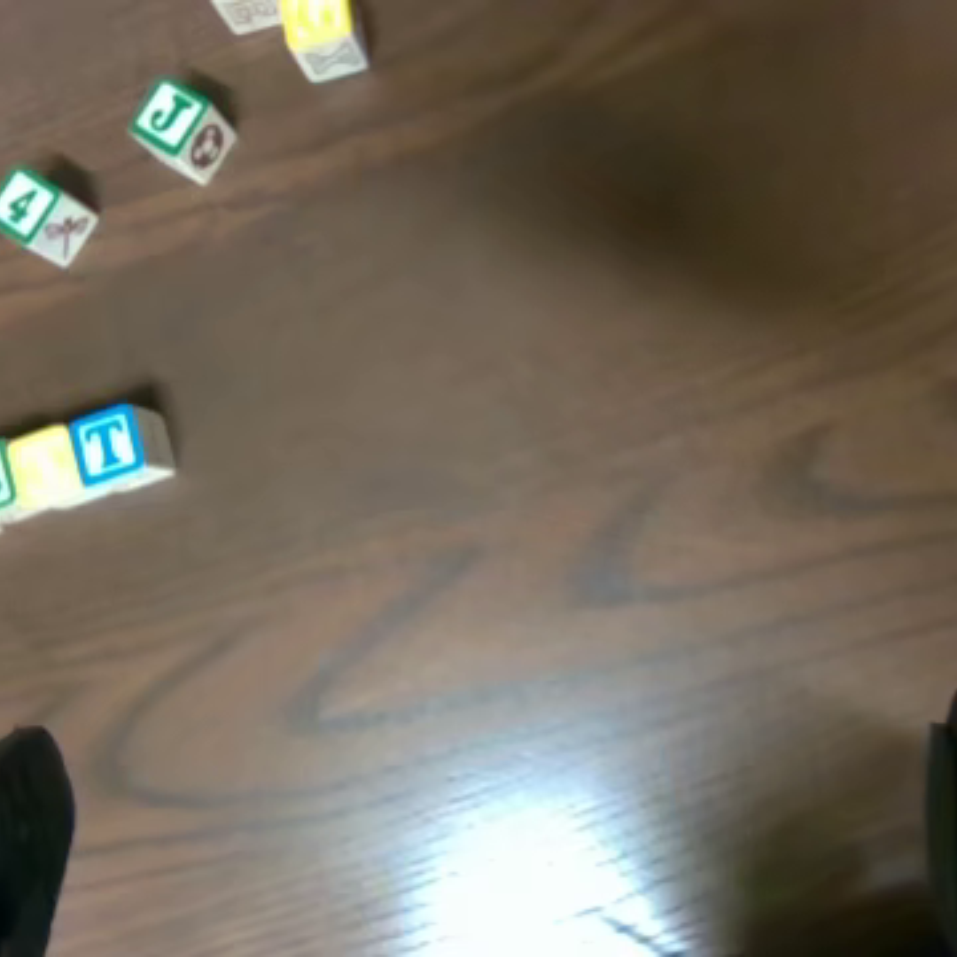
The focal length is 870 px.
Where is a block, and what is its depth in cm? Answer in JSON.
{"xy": [38, 213], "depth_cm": 38.8}
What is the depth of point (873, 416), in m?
0.359
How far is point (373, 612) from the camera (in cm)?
38.1
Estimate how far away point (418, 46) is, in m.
0.402
